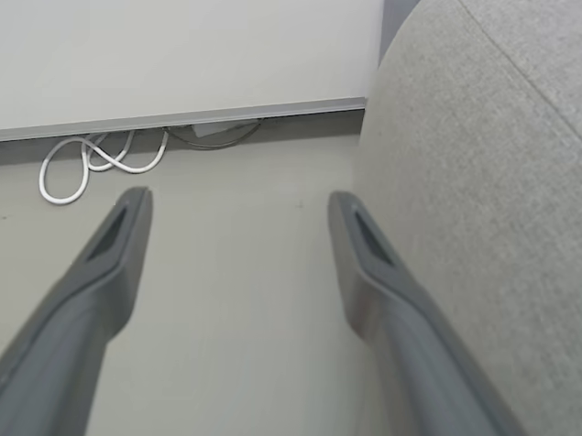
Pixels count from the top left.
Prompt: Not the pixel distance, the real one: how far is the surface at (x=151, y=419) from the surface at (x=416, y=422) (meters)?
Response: About 0.417 m

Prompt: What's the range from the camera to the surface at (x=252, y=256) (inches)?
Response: About 21.7 in

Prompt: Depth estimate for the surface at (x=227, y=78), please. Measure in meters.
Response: About 0.598 m

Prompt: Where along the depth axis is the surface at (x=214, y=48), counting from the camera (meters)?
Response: About 0.564 m

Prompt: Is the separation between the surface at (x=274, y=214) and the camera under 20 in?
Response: No

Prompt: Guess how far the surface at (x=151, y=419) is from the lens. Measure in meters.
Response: About 0.420 m

